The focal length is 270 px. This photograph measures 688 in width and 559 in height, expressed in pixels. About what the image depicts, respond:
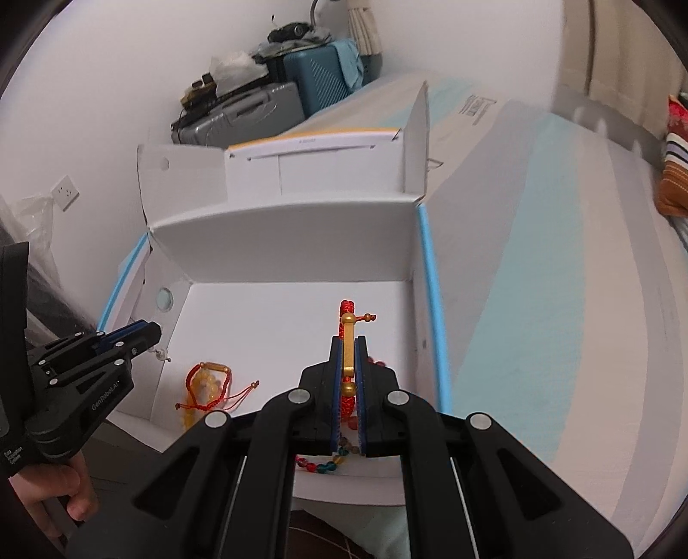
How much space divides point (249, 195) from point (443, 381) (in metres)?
0.459

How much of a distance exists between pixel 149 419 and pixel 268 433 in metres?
0.319

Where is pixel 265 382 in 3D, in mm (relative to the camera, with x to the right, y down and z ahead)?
(-90, 108, 256)

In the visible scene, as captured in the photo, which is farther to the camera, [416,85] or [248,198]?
[416,85]

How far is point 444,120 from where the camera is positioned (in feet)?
2.141

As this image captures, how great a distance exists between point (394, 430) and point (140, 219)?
1049 mm

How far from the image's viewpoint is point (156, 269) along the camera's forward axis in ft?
0.915

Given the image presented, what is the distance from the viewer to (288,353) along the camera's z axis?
27.4 cm

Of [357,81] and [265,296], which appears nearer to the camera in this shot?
[265,296]

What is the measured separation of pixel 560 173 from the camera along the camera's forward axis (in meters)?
0.457

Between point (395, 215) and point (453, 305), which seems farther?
point (453, 305)

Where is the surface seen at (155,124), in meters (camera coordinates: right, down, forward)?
(-0.676, -0.536, 0.607)

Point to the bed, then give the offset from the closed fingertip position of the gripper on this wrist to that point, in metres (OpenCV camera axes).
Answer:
(559, 257), offset (0.314, -0.070, 0.179)

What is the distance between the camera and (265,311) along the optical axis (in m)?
0.311

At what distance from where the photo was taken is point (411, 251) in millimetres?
270

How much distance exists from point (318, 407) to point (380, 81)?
1.194 metres

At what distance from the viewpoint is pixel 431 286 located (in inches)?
6.68

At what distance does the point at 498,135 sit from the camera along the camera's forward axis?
58.5 centimetres

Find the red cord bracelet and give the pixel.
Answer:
(347,344)
